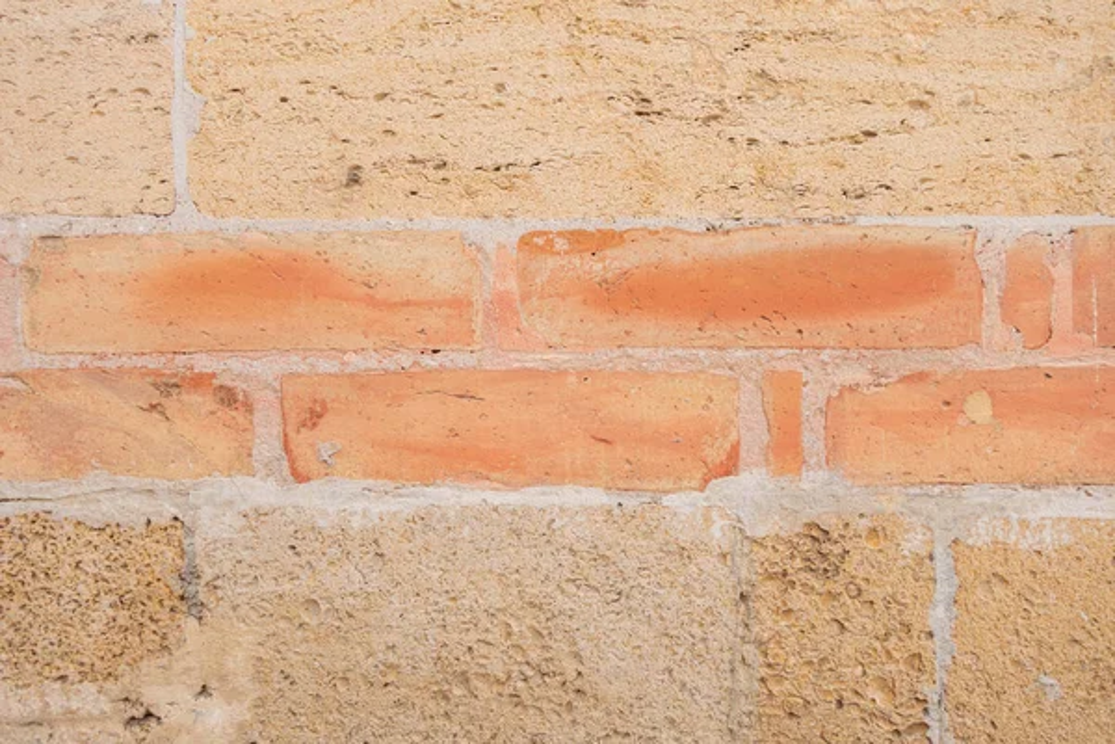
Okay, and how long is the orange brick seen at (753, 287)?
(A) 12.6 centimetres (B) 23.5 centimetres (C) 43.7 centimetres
B
